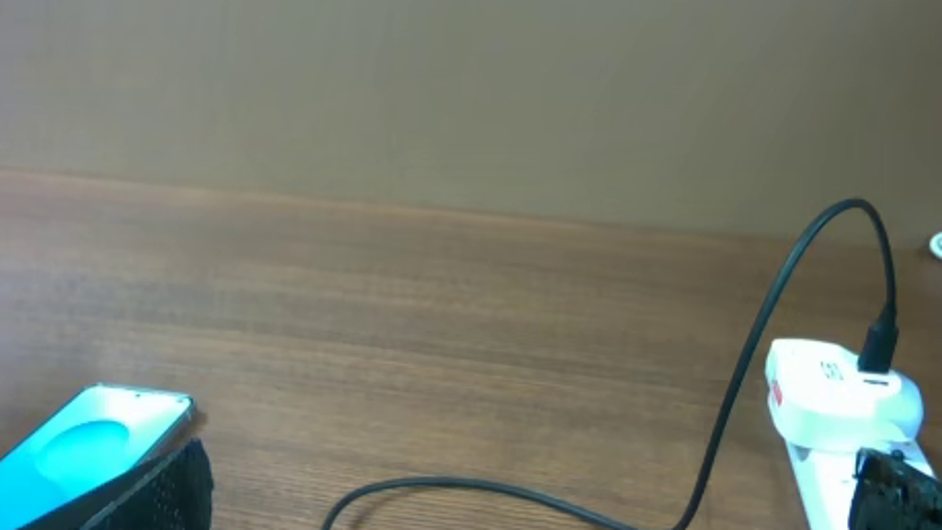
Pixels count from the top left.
Query: Exercise: find the lateral displacement from the fingertips to the white adapter @ (x=842, y=411). (in centimeters)
Result: right 15.2
Query: Could you estimate how far the phone @ (x=118, y=422) is from the fingertips of the gripper, in centimeters? Just the number.
Result: 34.8
Query: find the forward offset of the white adapter @ (x=842, y=411) from the fingertips along the gripper's pointing direction
(in centimeters) Just the number.
Result: 19.2
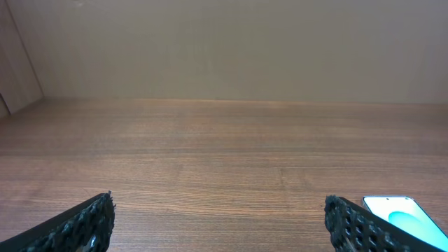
Query: Exercise: find the lateral displacement from the fingertips to the phone @ (x=397, y=209). (in centimeters)
Result: right 23.1
Query: find the forward offset of the phone @ (x=397, y=209) from the fingertips along the gripper's pointing direction
(in centimeters) Just the number.
Result: 15.0
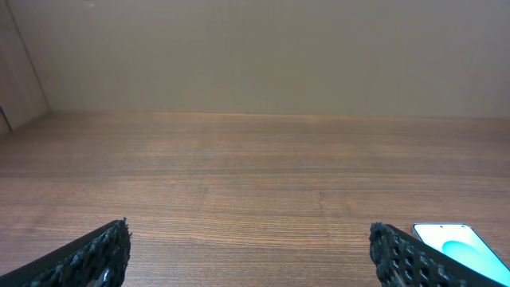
Query: Exercise: find the lateral displacement from the fingertips to the phone @ (x=452, y=238). (in centimeters)
Result: right 23.1
Query: find the forward offset of the phone @ (x=452, y=238) from the fingertips along the gripper's pointing direction
(in centimeters) Just the number.
Result: 15.0
